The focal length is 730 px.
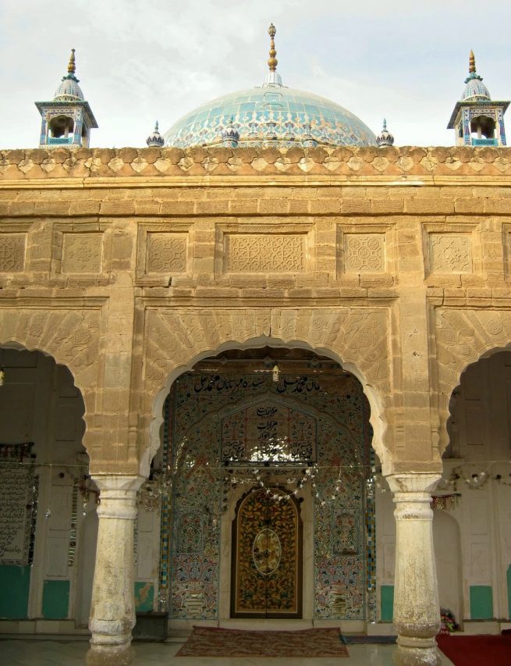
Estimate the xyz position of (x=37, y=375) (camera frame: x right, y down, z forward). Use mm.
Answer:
(-3153, 608, 10594)

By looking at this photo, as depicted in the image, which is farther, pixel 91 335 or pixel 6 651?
pixel 6 651

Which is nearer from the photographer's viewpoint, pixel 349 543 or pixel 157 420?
pixel 157 420

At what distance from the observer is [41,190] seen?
7.50 metres

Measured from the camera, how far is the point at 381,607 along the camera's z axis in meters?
9.95

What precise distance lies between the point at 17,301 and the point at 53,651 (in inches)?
184

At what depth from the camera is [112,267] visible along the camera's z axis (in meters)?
7.26

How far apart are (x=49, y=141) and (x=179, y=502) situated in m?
8.46

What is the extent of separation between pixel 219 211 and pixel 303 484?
4.65 m

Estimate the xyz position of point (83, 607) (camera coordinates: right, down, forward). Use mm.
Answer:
(-2377, 3786, 10117)

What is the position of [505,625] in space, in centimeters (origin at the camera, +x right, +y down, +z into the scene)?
(339, 394, 992)

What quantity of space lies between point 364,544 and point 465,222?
4981 mm

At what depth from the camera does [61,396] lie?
10531mm

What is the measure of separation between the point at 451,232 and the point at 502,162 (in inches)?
34.2

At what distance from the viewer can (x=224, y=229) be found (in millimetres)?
7379

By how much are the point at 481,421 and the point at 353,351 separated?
14.0ft

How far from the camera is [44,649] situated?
9.21m

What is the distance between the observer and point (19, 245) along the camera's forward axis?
7453 mm

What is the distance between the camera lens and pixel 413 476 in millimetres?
6703

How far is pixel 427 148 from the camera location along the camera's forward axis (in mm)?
7422

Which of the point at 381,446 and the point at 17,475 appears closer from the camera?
the point at 381,446
